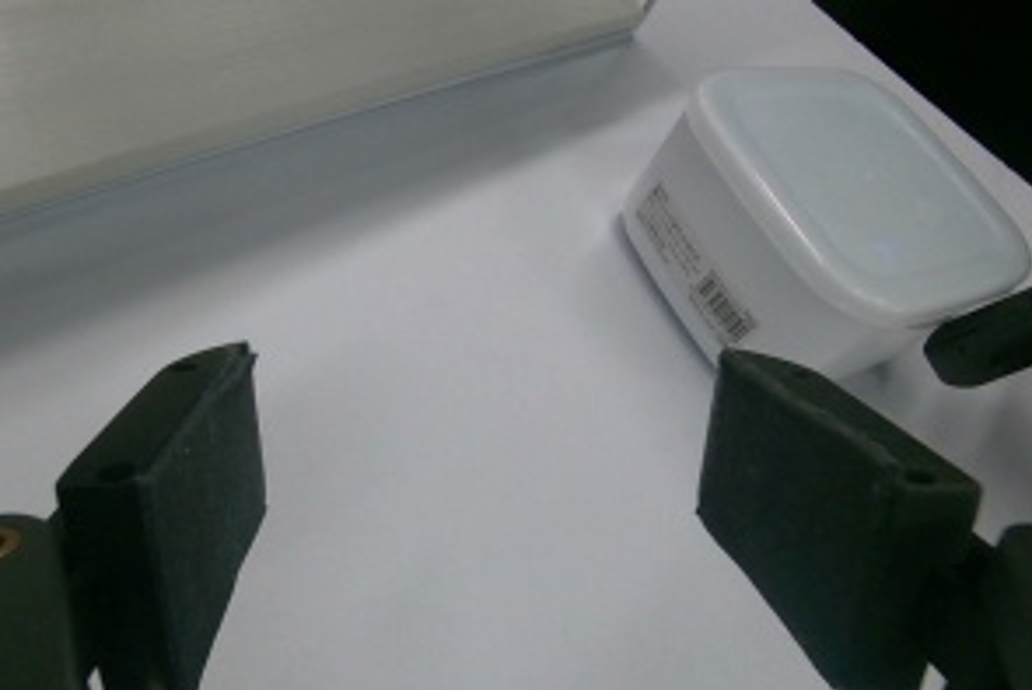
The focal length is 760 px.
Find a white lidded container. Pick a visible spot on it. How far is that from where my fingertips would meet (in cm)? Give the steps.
Where the fingertips would meet: pixel (467, 387), depth ≈ 10.8 cm
White lidded container: pixel (827, 211), depth ≈ 24.7 cm
Ahead = object depth - fingertip depth = 24.7 - 10.8 = 13.9 cm
Right of the fingertips ≈ 12.4 cm
Down from the fingertips ≈ -6.4 cm
Distance = sqrt(ahead^2 + right^2 + down^2) = sqrt(13.9^2 + 12.4^2 + (-6.4)^2) = 19.7 cm
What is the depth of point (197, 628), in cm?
8.5
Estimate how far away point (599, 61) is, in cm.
37.5
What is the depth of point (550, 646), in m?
0.21
